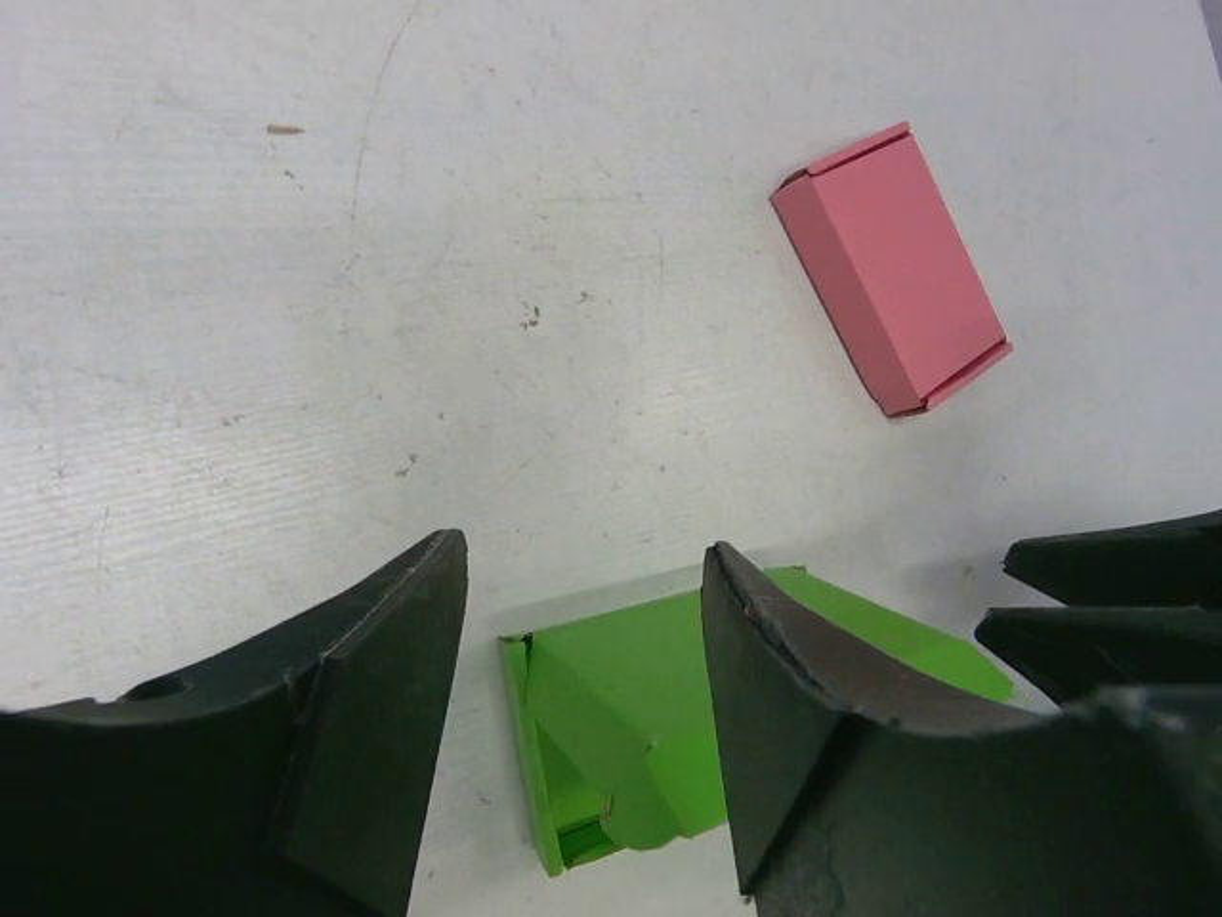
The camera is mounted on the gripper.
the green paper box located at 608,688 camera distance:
0.221 m
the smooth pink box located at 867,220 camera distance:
0.359 m
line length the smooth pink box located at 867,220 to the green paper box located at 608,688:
0.261 m
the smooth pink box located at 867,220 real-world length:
0.128 m
